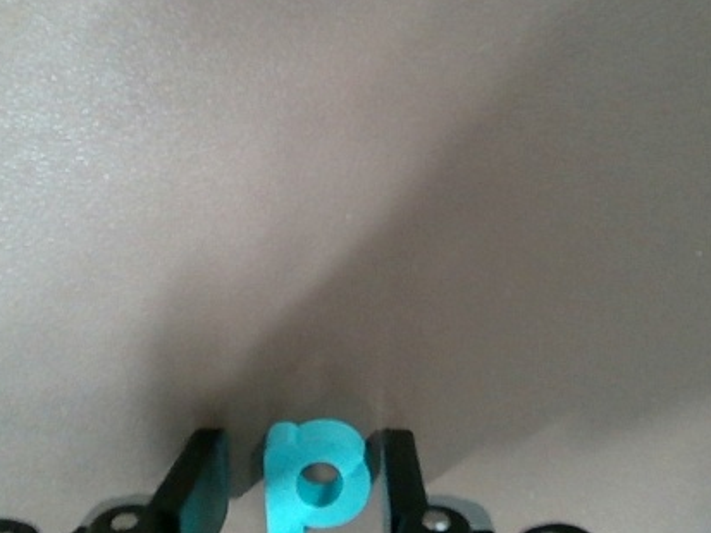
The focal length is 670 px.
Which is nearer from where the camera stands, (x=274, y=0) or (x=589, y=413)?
(x=274, y=0)

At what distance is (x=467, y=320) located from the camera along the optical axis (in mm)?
152

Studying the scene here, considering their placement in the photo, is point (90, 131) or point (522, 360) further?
point (522, 360)

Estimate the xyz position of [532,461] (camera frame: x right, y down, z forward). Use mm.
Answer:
(43, 47, 165)

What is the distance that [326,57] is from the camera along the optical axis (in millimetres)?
132

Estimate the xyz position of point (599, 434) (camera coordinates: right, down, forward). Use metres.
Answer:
(0.059, 0.040, 0.164)

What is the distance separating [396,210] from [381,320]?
0.084 ft

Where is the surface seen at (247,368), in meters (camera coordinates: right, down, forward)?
(-0.025, 0.023, 0.153)

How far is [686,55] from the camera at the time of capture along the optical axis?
0.136 m

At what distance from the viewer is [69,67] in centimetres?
13.0

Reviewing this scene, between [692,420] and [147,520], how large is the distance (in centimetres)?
12.7

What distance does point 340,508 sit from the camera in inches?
5.96

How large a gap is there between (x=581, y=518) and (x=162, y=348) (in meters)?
0.112

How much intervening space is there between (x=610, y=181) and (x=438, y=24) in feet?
0.166

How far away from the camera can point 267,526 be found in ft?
0.503

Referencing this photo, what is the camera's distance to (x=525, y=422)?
0.529 ft

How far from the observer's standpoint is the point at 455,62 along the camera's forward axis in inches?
5.26

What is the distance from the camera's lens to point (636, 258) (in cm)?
15.0

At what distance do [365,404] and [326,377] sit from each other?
0.038ft

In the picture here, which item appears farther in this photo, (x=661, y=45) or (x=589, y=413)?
(x=589, y=413)
